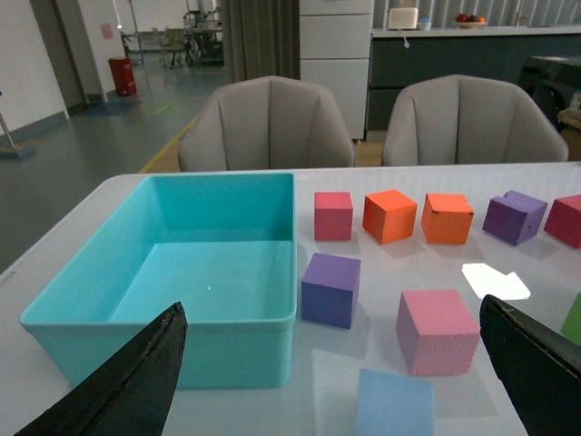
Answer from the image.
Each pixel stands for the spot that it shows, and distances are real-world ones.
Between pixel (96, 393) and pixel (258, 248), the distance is forty-nine centimetres.
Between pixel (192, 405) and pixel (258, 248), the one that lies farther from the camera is pixel (258, 248).
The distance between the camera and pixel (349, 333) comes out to forty-one centimetres.
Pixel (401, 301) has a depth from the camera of thirty-eight centimetres.
